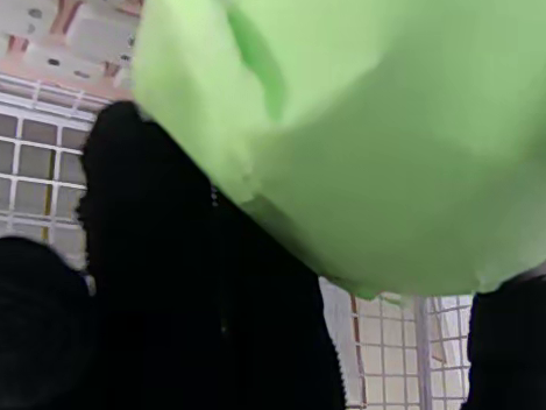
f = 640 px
Could you estimate how far pixel 285,183 is from the camera? A rough figure will do. Reply in plain English.
=> Its depth is about 4 in.
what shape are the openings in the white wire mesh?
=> they're small rectangles, laid out in a grid.
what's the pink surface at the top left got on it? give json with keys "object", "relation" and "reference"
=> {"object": "white rounded pieces with small dark marks", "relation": "on", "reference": "pink surface"}
Depth reading at pixel 430,108? A rough figure will do. Reply in plain English.
=> Pixel 430,108 sits about 3 in away.
What is the distance between the camera and the spot near 381,63? A rough figure will do. Reply in plain English.
=> Somewhere near 3 in.
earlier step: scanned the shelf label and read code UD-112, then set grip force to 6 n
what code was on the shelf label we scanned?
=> it was UD-112
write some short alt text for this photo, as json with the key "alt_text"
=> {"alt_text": "close-up of a smooth light green item and dark black shapes in front of white wire grids"}
